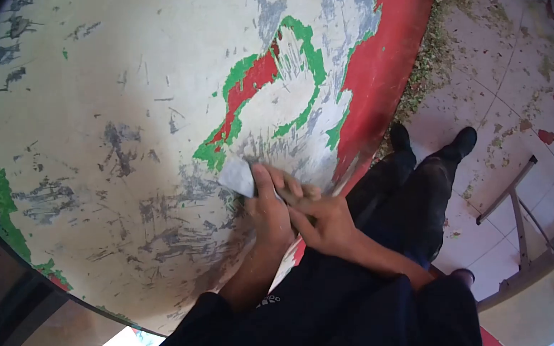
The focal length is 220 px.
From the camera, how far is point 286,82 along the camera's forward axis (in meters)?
0.268

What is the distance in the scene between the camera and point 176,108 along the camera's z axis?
0.169 m

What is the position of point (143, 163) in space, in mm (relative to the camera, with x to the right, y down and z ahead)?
(-118, -11, 169)

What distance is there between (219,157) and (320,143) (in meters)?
0.279

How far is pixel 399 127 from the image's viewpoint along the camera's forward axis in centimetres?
112.1

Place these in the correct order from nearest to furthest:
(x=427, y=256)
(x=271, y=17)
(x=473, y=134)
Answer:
1. (x=271, y=17)
2. (x=427, y=256)
3. (x=473, y=134)

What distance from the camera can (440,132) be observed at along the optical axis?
0.951 meters

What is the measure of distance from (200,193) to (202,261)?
6.18 inches

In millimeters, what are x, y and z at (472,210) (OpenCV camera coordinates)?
(1180, 189, 919)

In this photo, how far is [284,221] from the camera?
0.275m

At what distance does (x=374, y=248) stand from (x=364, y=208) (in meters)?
0.216

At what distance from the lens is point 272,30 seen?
198 millimetres

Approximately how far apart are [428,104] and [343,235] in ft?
3.570

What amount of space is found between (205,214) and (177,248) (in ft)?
0.208

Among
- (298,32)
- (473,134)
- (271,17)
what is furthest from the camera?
(473,134)

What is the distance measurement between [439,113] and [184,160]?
1.233m

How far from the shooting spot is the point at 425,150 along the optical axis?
1048 mm

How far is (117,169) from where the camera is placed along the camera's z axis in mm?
148

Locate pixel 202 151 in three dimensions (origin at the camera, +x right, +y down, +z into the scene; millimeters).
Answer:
(-79, -23, 223)

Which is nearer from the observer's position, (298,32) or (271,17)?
(271,17)

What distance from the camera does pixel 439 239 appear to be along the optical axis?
446 millimetres

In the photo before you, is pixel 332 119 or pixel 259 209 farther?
pixel 332 119
